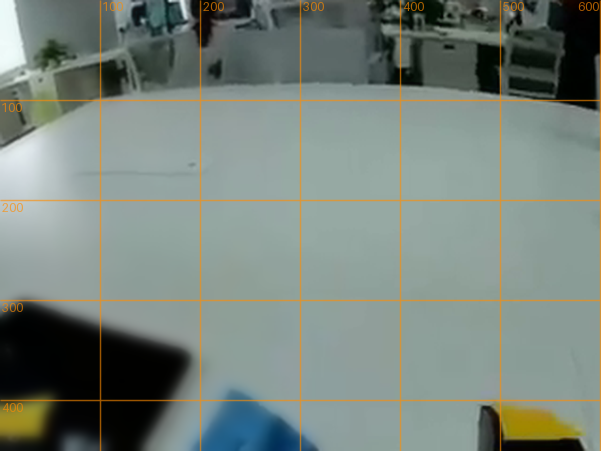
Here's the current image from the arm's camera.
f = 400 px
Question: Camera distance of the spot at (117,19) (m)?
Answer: 4.63 meters.

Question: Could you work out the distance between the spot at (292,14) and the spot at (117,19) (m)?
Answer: 4.25 meters.

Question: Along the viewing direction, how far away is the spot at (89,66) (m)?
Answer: 3.77 meters.

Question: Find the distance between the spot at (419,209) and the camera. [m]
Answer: 0.47 meters.

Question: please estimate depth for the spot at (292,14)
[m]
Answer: 1.78 meters.

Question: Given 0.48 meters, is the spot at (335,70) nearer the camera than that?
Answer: No.

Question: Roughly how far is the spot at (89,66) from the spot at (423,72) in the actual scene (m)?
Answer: 3.54 meters.

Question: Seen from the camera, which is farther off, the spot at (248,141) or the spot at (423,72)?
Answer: The spot at (423,72).

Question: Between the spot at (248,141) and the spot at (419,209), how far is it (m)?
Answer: 0.35 meters.

